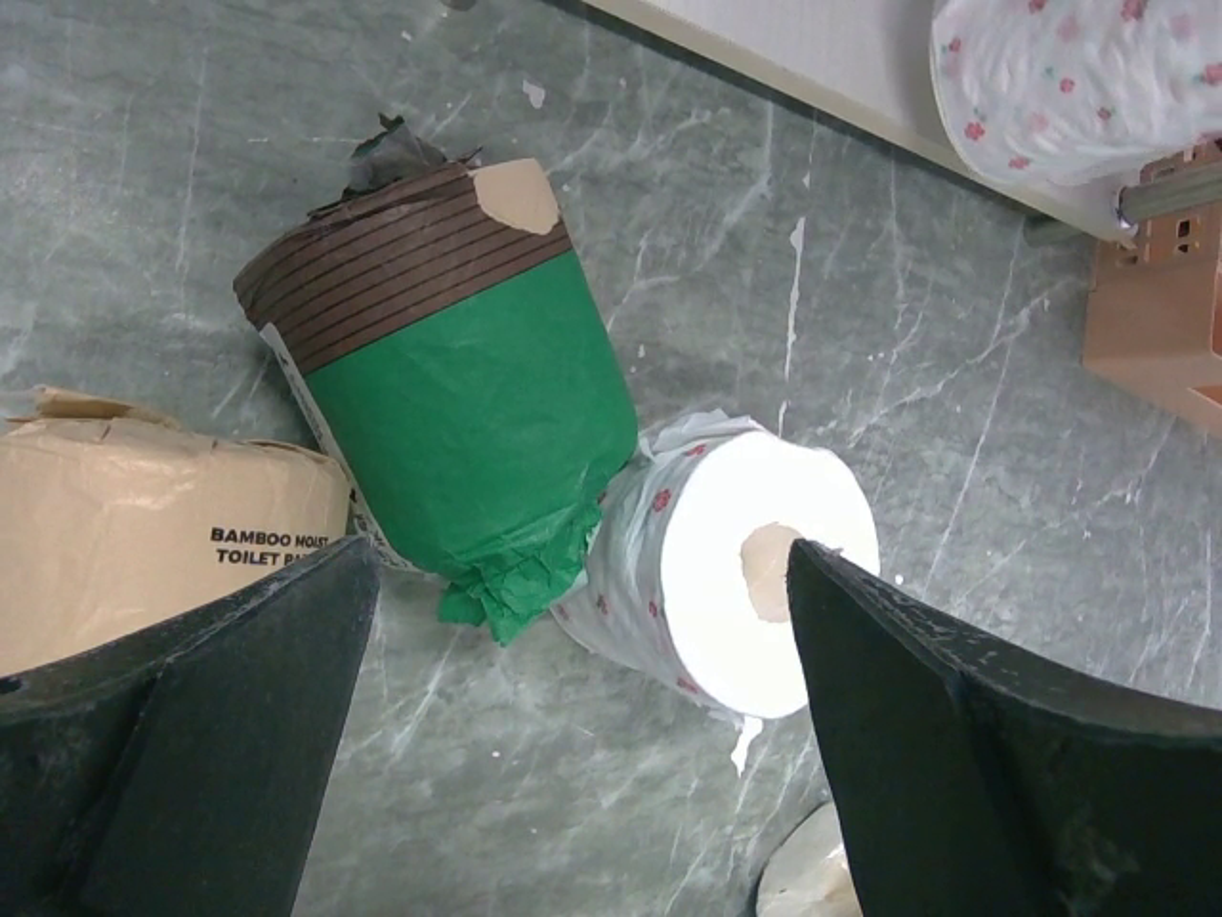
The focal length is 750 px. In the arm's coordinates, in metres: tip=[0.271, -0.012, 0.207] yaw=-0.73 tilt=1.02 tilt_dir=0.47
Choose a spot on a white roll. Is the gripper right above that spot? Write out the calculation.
White roll: pixel (676, 600)
Spot straight below the gripper: (442, 534)
Error right in the image: about 0.077 m
Error up in the image: about -0.023 m
Image right, in the arm's axes = (cos(yaw), sin(yaw)) = (cos(-0.73), sin(-0.73)) = (0.745, -0.667)
Image up, in the arm's axes = (-sin(yaw), cos(yaw)) = (0.667, 0.745)
Move = error right * image right + error up * image up = 0.077 * (0.745, -0.667) + (-0.023) * (0.667, 0.745) = (0.042, -0.068) m
Target = tip + move = (0.271, -0.012) + (0.042, -0.068) = (0.313, -0.080) m
Distance to move = sqrt(0.042^2 + (-0.068)^2) = 0.080 m
Lined up (within 0.02 m)? 0.080 >= 0.02, so no
